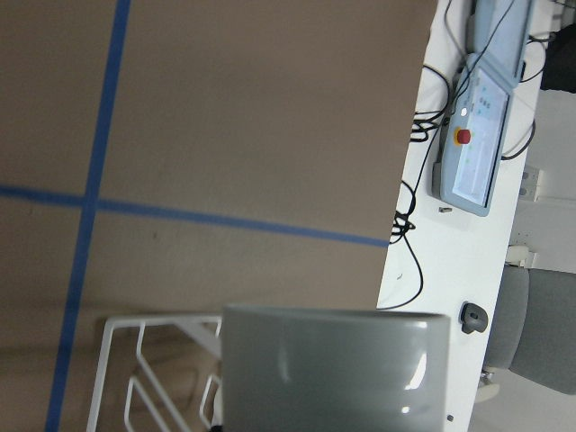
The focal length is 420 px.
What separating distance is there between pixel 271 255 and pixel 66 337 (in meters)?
0.205

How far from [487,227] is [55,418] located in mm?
973

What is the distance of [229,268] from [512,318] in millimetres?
1562

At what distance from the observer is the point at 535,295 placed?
1.603 m

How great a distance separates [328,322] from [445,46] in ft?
2.696

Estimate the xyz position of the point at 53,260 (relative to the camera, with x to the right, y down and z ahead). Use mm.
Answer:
(-176, 34, 311)

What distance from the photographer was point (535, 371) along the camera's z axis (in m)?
1.588

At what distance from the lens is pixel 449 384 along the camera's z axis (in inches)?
40.12

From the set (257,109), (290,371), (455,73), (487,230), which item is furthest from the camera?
(487,230)

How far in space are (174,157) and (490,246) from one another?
93.0cm

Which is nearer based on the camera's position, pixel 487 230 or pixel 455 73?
pixel 455 73

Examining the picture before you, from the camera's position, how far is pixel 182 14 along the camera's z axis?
34.7cm

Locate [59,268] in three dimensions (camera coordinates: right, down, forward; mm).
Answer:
(-173, 41, 314)

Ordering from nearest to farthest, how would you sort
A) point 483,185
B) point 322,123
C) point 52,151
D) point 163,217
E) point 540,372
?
point 52,151
point 163,217
point 322,123
point 483,185
point 540,372

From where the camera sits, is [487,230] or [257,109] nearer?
[257,109]

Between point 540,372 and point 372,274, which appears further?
point 540,372

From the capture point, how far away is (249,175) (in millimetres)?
414

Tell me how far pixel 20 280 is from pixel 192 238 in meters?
0.137

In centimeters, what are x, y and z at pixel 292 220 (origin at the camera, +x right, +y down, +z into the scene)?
(0.4, 0.7, 46.2)

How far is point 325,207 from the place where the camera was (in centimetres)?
49.3

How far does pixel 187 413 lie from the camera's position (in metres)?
0.405

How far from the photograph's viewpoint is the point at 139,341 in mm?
357

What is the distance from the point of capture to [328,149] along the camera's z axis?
18.97 inches
